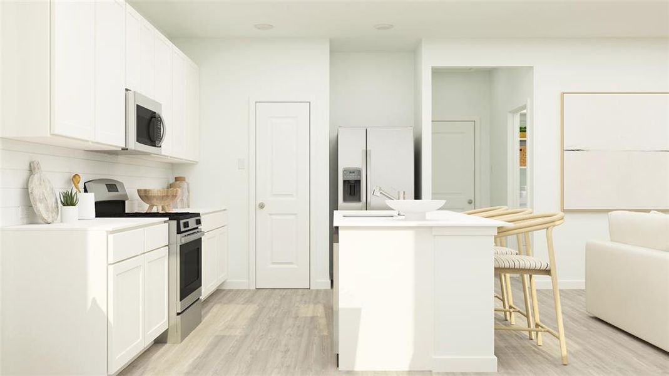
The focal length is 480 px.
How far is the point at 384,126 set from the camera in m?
5.56

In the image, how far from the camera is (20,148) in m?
2.70

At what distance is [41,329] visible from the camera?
8.07 ft

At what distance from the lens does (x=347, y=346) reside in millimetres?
2787

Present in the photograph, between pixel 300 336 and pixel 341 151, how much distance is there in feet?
7.37

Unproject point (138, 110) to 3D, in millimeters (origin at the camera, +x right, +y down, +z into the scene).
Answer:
(-1400, -553, 3449)

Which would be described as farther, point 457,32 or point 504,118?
point 504,118

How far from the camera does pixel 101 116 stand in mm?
2967

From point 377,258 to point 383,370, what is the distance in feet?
2.10

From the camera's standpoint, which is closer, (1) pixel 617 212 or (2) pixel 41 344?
(2) pixel 41 344

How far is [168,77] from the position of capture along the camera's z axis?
13.7 feet

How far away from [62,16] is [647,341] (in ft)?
13.4

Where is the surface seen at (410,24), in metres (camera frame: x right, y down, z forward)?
(0.75, -1.60, 4.73)

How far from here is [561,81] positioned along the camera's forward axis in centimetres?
517

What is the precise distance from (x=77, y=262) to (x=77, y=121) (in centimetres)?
80

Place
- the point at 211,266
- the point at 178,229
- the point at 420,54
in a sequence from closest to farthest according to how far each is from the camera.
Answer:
the point at 178,229 → the point at 211,266 → the point at 420,54

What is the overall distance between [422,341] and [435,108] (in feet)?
13.8

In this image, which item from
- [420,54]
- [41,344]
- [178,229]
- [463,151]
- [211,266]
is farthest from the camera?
[463,151]

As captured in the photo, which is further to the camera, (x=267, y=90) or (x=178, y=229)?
(x=267, y=90)

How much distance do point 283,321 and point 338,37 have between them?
2.98 meters

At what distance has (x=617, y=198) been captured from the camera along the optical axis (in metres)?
5.11

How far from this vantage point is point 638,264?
10.9 ft

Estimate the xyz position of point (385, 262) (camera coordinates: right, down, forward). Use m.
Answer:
(0.30, 0.43, 2.78)
